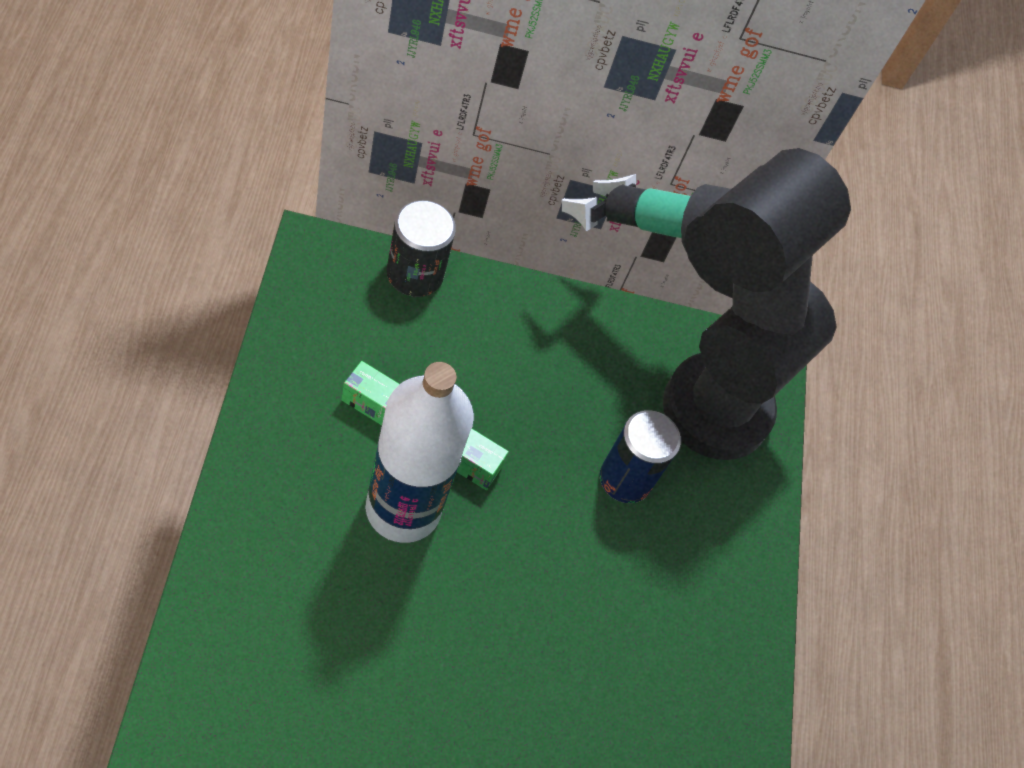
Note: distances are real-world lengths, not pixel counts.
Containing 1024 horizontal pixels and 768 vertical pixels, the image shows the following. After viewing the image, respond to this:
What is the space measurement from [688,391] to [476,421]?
0.267m

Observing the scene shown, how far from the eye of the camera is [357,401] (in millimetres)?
1470

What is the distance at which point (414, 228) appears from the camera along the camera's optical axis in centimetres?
149.7

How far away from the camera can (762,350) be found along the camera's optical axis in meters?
1.351

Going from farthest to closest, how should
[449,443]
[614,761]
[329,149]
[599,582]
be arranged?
[329,149], [599,582], [614,761], [449,443]

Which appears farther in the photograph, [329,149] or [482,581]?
[329,149]

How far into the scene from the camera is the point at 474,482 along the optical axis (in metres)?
1.468

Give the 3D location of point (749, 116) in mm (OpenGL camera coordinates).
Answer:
(336, 378, -1763)

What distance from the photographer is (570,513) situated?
4.838 feet

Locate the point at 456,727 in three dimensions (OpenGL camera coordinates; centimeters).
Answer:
(-5.9, -36.5, -132.8)

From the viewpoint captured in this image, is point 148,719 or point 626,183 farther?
point 626,183

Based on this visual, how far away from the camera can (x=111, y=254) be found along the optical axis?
7.375 ft

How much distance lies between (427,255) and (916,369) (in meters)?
1.323

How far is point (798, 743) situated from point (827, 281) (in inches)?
37.27

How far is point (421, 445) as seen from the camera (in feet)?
3.979

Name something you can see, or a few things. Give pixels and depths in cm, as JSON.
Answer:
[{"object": "can", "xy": [420, 248], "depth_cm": 148.8}]

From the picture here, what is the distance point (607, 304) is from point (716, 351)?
254 millimetres

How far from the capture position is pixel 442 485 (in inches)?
51.28
